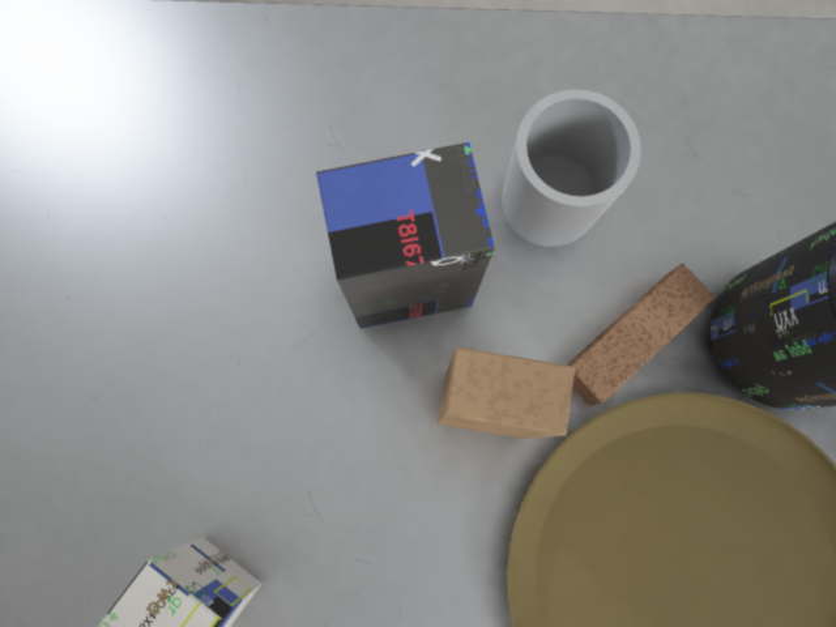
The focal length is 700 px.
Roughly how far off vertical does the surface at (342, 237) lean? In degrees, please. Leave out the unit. 90
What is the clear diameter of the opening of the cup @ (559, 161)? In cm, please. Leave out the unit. 4.5
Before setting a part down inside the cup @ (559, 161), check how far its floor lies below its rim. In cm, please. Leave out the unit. 5.7
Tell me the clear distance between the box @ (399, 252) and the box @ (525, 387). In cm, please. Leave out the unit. 3.1
